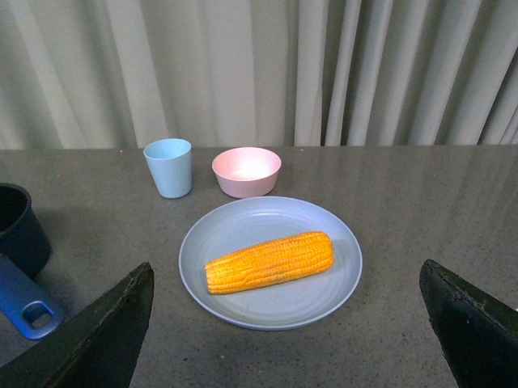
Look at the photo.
Relative to the gripper, the corn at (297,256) is on the right.
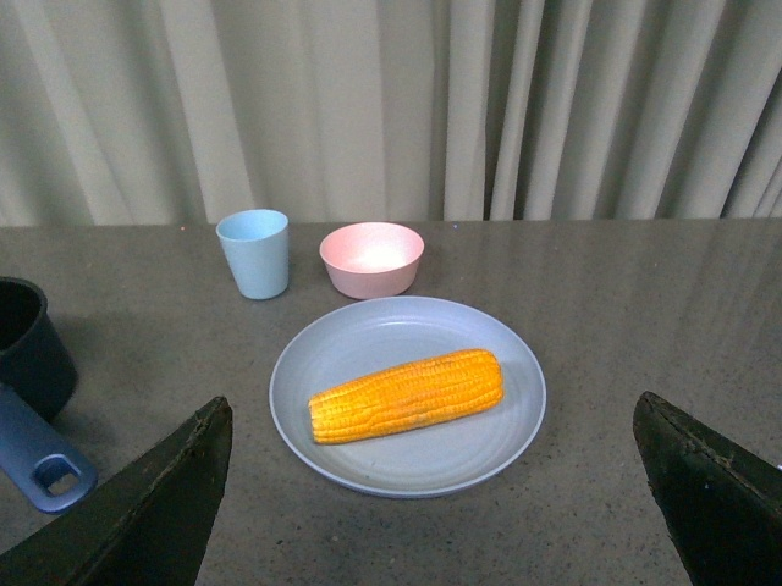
Relative to the gripper, the plate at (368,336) is on the left.
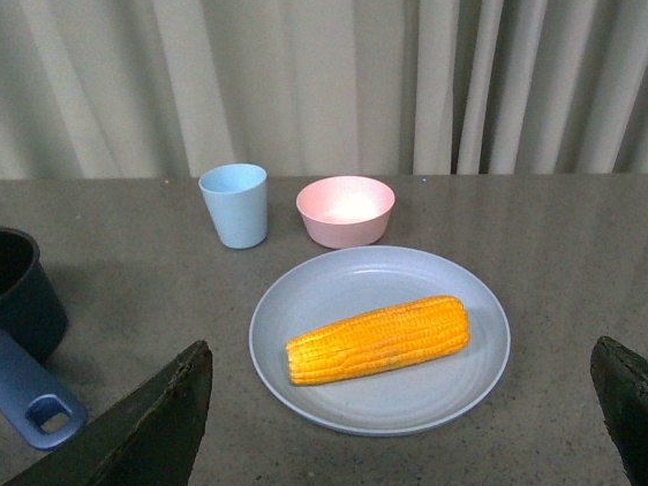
Relative to the gripper, the corn is on the right.
